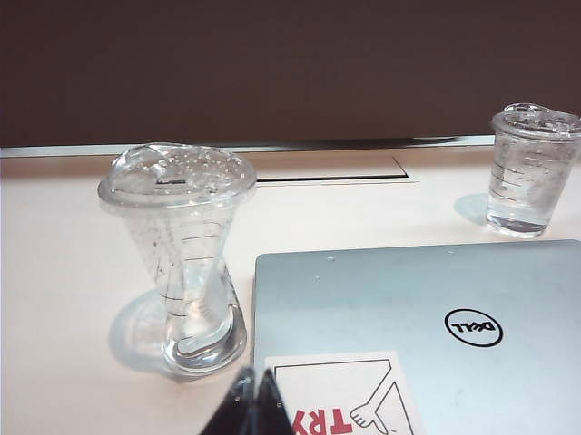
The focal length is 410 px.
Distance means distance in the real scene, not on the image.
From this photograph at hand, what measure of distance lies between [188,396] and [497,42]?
0.673 metres

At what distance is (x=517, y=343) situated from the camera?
29.7cm

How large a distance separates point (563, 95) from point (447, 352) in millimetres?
627

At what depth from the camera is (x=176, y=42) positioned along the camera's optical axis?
24.66 inches

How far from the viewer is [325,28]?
631 mm

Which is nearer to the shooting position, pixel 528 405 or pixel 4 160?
pixel 528 405

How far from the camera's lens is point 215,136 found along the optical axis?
0.712 meters

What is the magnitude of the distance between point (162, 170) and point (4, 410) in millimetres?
195

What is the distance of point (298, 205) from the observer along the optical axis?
21.31 inches

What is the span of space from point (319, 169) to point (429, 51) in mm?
257

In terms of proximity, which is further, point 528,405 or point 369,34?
point 369,34

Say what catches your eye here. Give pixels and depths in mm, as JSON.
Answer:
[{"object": "laptop", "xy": [427, 317], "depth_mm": 320}, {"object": "flat lid", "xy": [177, 173], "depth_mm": 242}, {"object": "coffee cup", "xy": [177, 258], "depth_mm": 242}, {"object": "white sticker", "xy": [340, 399], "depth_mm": 256}]

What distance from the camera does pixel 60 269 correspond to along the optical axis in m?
0.416

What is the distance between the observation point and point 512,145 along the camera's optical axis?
428 mm

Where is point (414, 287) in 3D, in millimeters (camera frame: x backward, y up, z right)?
(-353, -59, 99)

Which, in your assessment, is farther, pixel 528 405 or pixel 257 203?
pixel 257 203

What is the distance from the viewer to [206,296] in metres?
0.271

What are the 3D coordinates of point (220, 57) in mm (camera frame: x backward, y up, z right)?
(-643, 251, -121)
